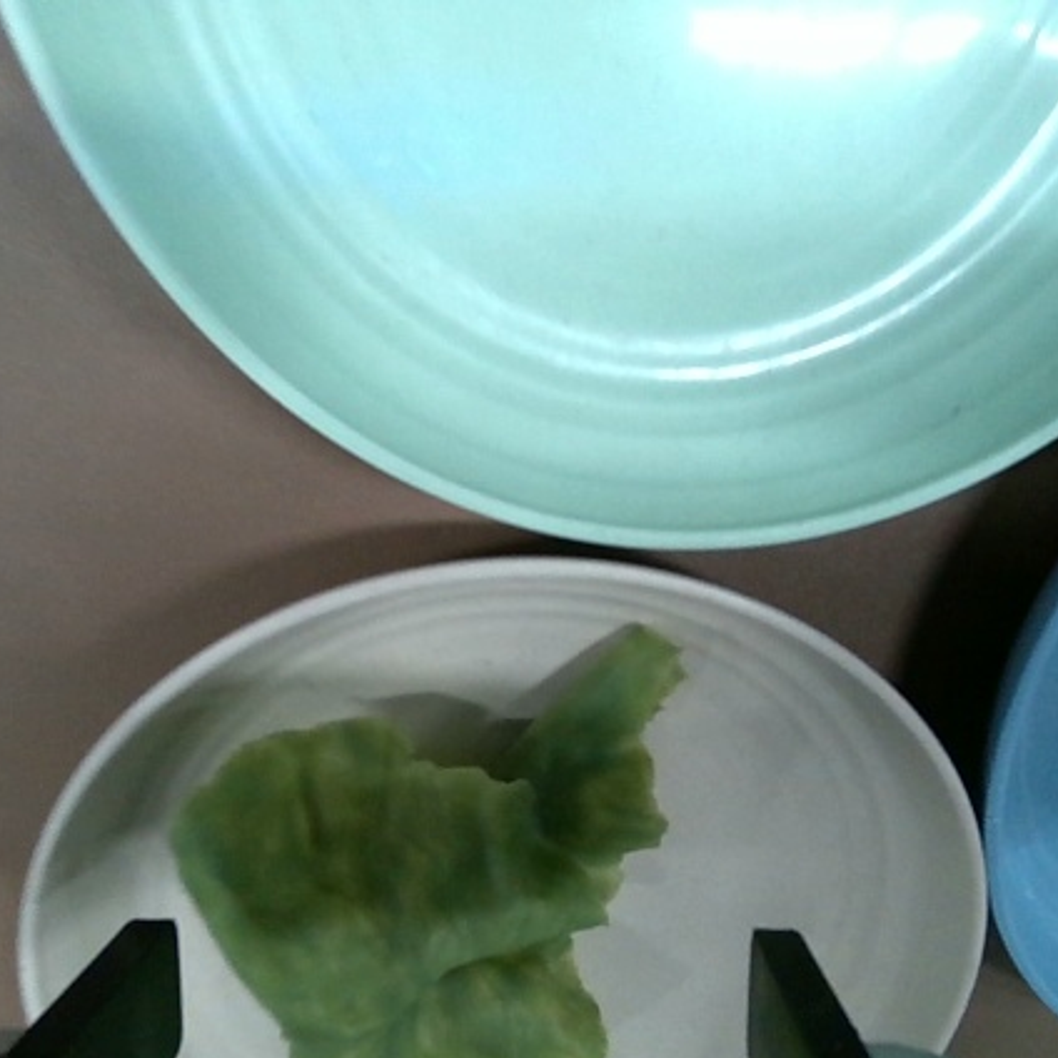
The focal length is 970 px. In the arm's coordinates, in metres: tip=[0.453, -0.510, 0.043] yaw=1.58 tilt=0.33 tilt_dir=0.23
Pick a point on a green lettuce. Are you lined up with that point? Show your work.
Green lettuce: at (430, 924)
Going straight down, the gripper lands at: (464, 923)
Gap right in the picture ≈ -0.006 m
Gap up in the picture ≈ 0.001 m
Picture right, in the arm's axes = (cos(yaw), sin(yaw)) = (cos(1.58), sin(1.58)) = (-0.009, 1.000)
Picture up, in the arm's axes = (-sin(yaw), cos(yaw)) = (-1.000, -0.009)
Move = gap right * picture right + gap up * picture up = -0.006 * (-0.009, 1.000) + 0.001 * (-1.000, -0.009) = (-0.001, -0.006) m
New position = tip + move = (0.453, -0.510) + (-0.001, -0.006) = (0.452, -0.516) m
Length of the move = sqrt((-0.001)^2 + (-0.006)^2) = 0.006 m
Lined up (within 0.02 m)? 0.006 < 0.02, so yes
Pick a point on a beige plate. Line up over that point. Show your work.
Beige plate: at (819, 774)
Going straight down, the gripper lands at: (464, 923)
Gap right in the picture ≈ 0.076 m
Gap up in the picture ≈ 0.007 m
Picture right, in the arm's axes = (cos(yaw), sin(yaw)) = (cos(1.58), sin(1.58)) = (-0.009, 1.000)
Picture up, in the arm's axes = (-sin(yaw), cos(yaw)) = (-1.000, -0.009)
Move = gap right * picture right + gap up * picture up = 0.076 * (-0.009, 1.000) + 0.007 * (-1.000, -0.009) = (-0.008, 0.076) m
New position = tip + move = (0.453, -0.510) + (-0.008, 0.076) = (0.445, -0.434) m
Length of the move = sqrt((-0.008)^2 + 0.076^2) = 0.076 m
Lined up already (within 0.02 m)? 0.076 >= 0.02, so no
